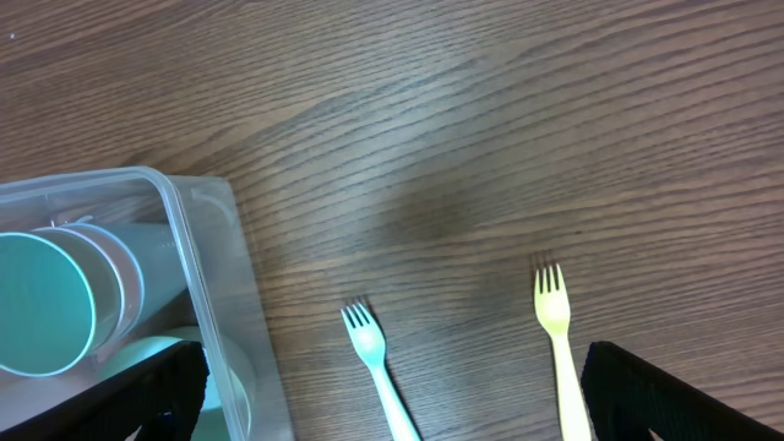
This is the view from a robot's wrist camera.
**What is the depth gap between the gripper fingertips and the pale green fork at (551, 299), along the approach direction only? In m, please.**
It's 0.178 m.

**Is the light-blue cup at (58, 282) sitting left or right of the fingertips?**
Left for the light-blue cup at (58, 282).

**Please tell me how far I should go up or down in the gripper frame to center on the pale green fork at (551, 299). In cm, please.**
It's 11.0 cm down in the gripper's frame.

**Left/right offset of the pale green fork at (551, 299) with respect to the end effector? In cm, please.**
Best guess: 12.3 cm to the right.

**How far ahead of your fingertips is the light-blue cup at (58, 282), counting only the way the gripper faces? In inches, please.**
4.1 in forward.

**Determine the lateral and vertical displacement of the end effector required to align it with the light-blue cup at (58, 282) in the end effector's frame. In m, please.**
It's 0.176 m to the left and 0.046 m down in the gripper's frame.

